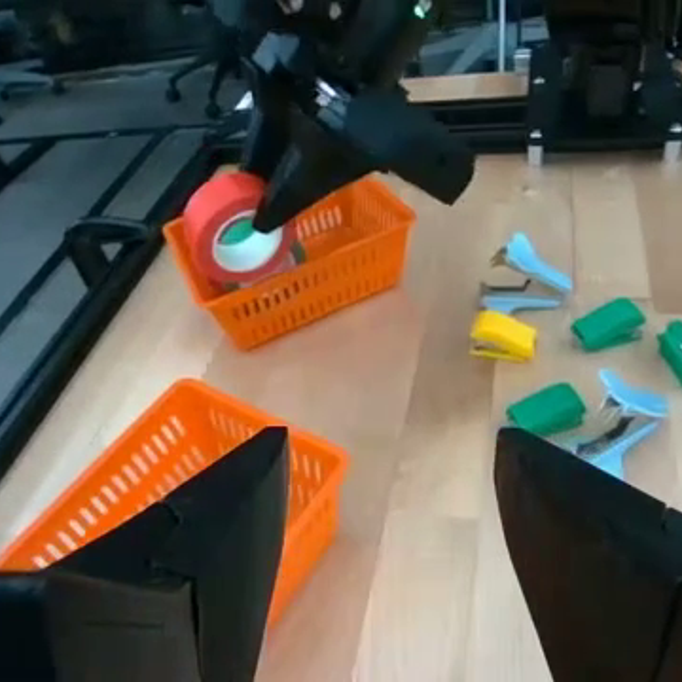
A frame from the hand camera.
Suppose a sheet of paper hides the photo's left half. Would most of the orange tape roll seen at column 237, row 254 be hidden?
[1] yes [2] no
[1]
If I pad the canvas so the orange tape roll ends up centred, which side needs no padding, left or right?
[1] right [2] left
[1]
